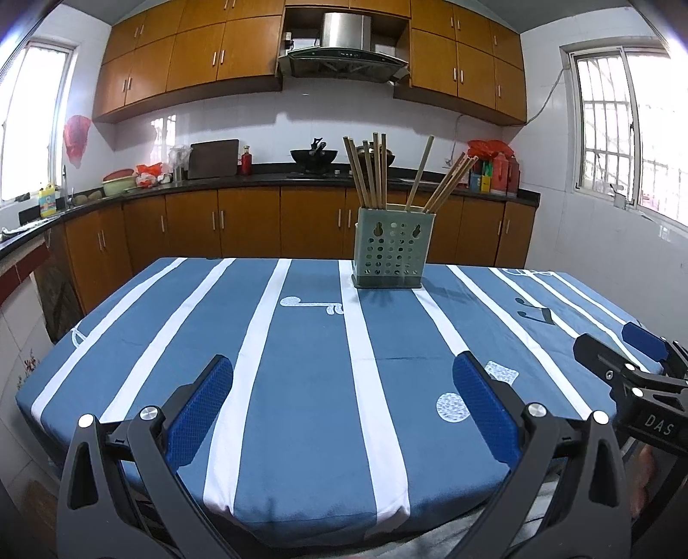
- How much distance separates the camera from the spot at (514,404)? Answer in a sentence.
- From the lens, the spot at (514,404) is about 0.07 m away.
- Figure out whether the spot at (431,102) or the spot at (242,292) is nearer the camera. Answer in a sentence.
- In the depth comparison of the spot at (242,292) and the spot at (431,102), the closer one is the spot at (242,292).
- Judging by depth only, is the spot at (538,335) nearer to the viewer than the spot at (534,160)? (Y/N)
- Y
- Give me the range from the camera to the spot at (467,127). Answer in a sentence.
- The z-distance from the camera to the spot at (467,127) is 1.89 m.
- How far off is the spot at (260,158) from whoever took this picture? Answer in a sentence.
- Seen from the camera, the spot at (260,158) lies at a depth of 1.82 m.
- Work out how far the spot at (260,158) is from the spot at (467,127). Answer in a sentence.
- distance from the spot at (260,158) to the spot at (467,127) is roughly 1.79 m
